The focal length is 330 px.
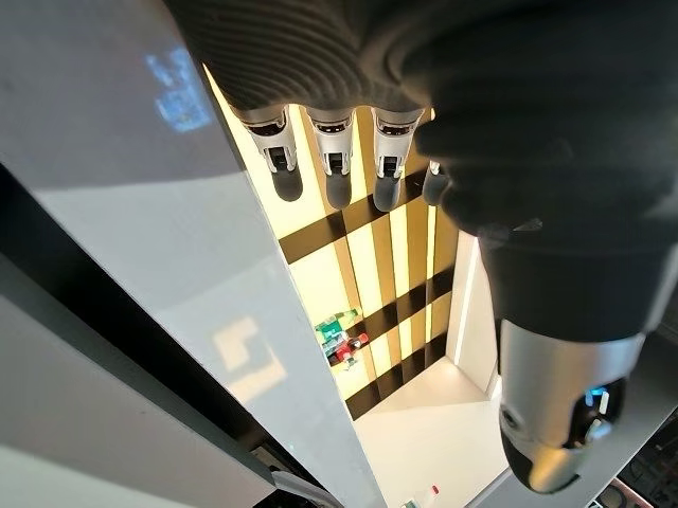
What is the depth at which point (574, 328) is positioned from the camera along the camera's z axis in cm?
6.8

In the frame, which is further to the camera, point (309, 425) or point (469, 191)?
point (309, 425)

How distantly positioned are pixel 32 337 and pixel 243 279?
0.053 meters

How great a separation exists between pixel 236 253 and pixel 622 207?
0.298 feet

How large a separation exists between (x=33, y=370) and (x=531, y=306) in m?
0.125

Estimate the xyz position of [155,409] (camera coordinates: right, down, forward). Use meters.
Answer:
(-0.069, 0.049, 0.120)

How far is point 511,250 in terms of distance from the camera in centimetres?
6.6

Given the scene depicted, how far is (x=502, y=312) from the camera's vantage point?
7.8 centimetres

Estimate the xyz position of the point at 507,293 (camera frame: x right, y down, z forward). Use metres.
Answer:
(0.035, 0.005, 0.073)

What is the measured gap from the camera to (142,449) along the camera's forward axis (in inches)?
5.20

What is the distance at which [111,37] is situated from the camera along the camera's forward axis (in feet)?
0.203

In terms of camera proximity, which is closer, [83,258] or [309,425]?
[83,258]

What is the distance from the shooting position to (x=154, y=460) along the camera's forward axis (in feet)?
0.460

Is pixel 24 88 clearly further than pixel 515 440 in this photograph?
No

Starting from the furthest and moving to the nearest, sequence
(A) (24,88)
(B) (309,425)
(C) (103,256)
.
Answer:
(B) (309,425) > (C) (103,256) > (A) (24,88)

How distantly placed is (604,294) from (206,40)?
0.091 metres

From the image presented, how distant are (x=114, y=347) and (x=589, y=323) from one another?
0.132m

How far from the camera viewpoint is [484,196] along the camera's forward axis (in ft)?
0.204

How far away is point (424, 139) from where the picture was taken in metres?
0.065

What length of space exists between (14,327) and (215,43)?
80 millimetres

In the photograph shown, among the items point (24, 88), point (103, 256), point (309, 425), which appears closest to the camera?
point (24, 88)

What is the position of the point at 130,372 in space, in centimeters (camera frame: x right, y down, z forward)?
(-7.4, 3.4, 11.4)

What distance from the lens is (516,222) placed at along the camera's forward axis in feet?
0.201
